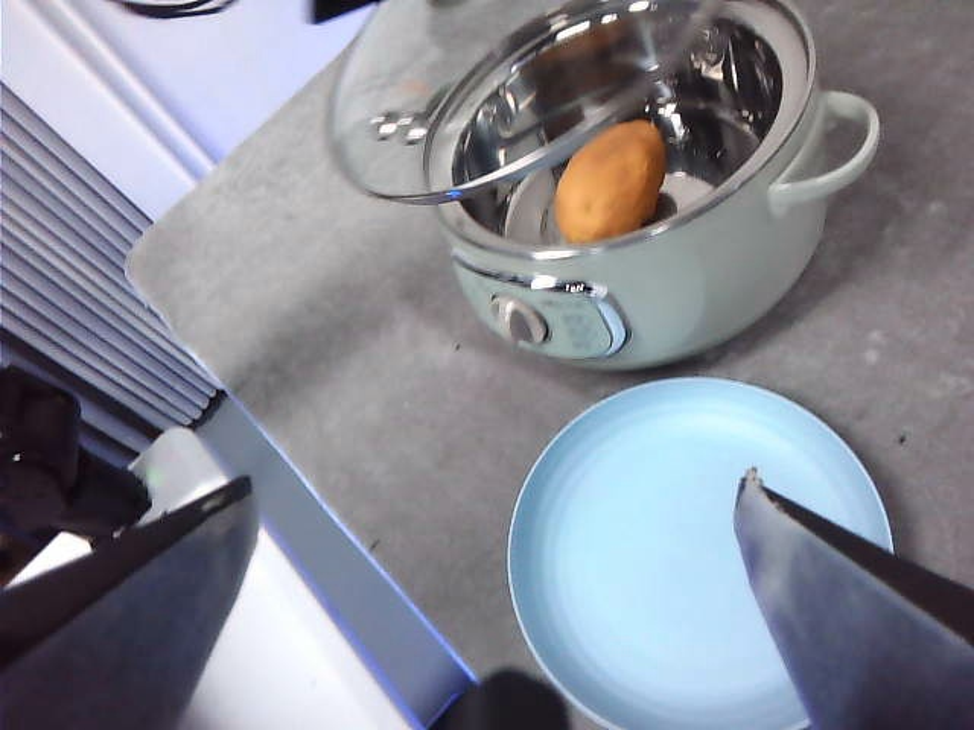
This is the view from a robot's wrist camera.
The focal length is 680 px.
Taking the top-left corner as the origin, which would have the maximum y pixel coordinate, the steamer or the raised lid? the steamer
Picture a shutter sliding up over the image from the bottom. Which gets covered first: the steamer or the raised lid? the steamer
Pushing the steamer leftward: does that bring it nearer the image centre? yes
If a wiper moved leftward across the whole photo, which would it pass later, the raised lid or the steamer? the raised lid
